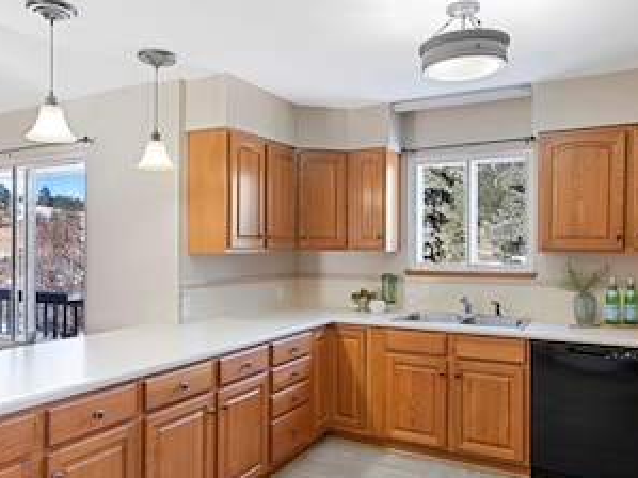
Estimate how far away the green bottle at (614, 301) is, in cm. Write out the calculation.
Edges: (613, 277), (613, 325)
True size ≈ 30.1 cm
Size in pixels = 325 − 277 = 48 px
Focal length ≈ 540 px
Depth = focal length × true size ÷ size in pixels = 540 × 30.1 ÷ 48 = 338.6 cm
